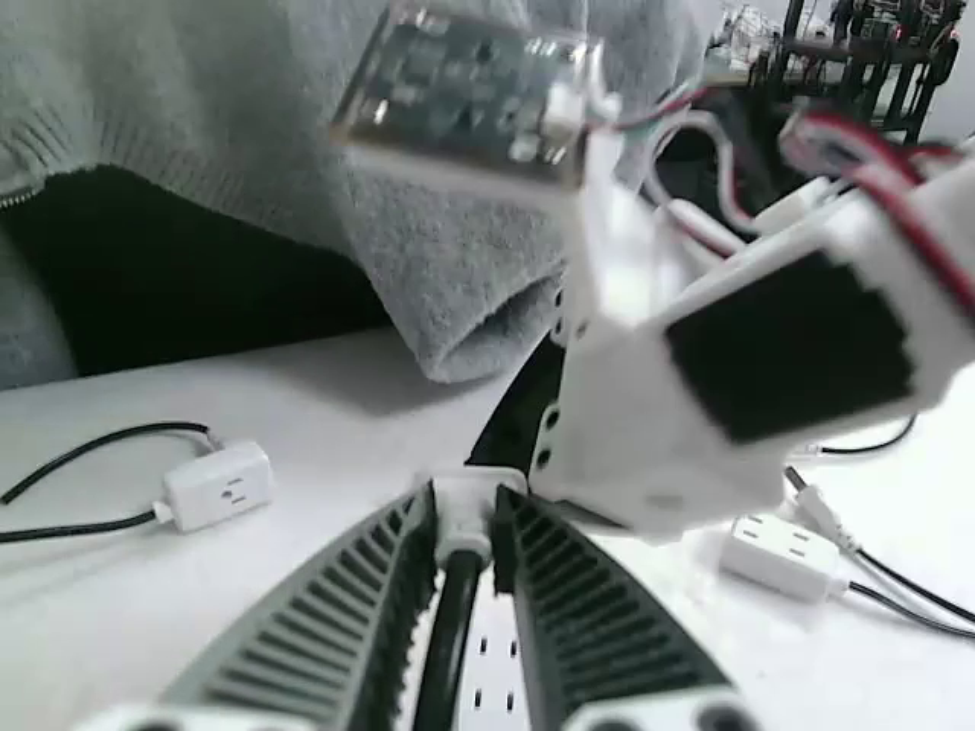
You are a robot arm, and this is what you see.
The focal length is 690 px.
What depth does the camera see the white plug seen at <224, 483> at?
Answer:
The camera sees the white plug seen at <224, 483> at a depth of 34.0 cm.
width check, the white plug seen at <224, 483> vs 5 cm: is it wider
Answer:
nope
